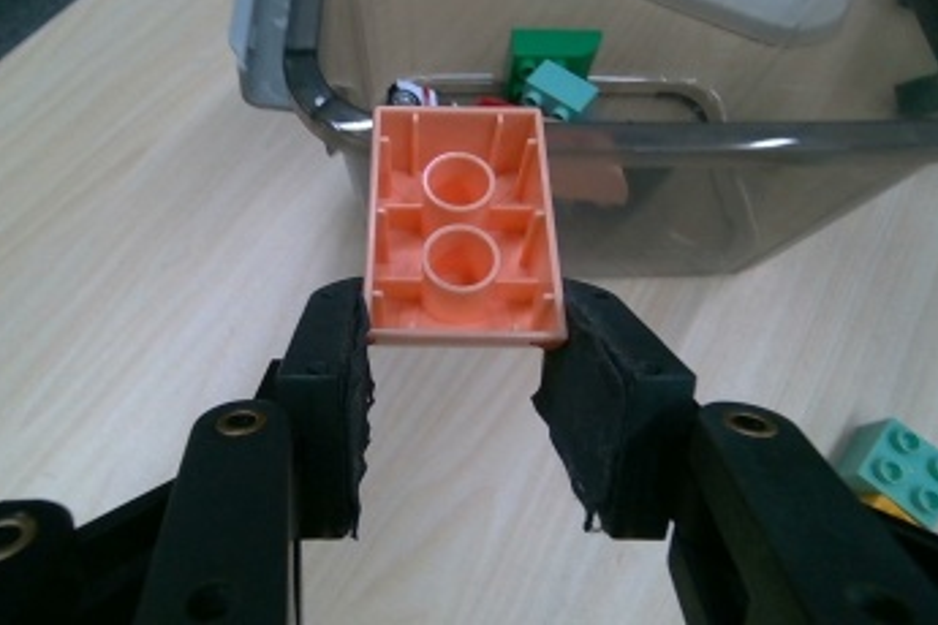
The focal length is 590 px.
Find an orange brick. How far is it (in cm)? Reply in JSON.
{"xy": [460, 224], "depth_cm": 10.6}
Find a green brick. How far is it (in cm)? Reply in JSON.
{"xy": [556, 47], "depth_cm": 30.2}
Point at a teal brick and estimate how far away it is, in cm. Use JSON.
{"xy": [906, 468], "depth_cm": 23.7}
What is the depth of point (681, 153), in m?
0.165
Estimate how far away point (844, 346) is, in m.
0.278
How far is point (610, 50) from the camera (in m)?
0.349
